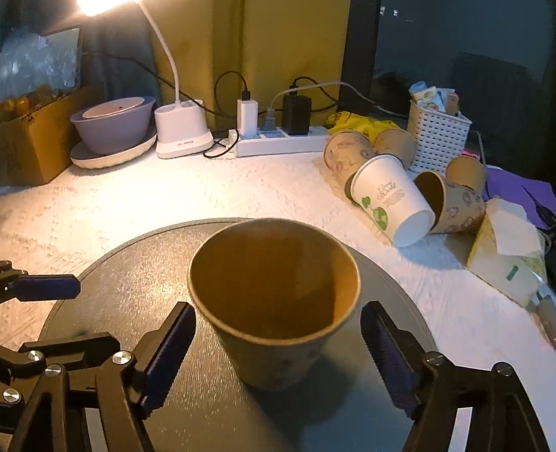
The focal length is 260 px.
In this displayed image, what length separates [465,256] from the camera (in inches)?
9.59

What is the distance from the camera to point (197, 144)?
0.421m

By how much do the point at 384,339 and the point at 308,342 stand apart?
0.029 metres

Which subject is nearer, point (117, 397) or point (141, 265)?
point (117, 397)

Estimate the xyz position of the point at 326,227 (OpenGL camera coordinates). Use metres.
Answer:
(0.052, -0.001, -0.281)

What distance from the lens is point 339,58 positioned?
0.394 meters

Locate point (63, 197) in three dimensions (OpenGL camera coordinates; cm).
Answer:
(-32.1, 4.5, -29.9)

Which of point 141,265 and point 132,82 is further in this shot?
point 132,82

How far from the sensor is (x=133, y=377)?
0.062 meters

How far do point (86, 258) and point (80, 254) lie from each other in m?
0.013

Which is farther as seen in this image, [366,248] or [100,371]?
[366,248]

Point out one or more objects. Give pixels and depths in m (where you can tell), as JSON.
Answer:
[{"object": "power strip", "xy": [281, 141], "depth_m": 0.425}, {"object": "cardboard box", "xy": [24, 141]}, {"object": "lit desk lamp", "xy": [182, 132], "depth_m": 0.434}, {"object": "purple bowl", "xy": [114, 123], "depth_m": 0.343}, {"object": "tissue pack", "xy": [504, 248], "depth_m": 0.185}, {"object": "brown paper cup", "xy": [273, 300], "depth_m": 0.159}]

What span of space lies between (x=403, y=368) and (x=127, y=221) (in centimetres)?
29.7

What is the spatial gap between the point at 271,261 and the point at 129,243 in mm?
174

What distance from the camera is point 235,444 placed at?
0.110 metres

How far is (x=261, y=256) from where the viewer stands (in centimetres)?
14.4

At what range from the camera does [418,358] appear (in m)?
0.069

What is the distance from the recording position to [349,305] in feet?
0.321
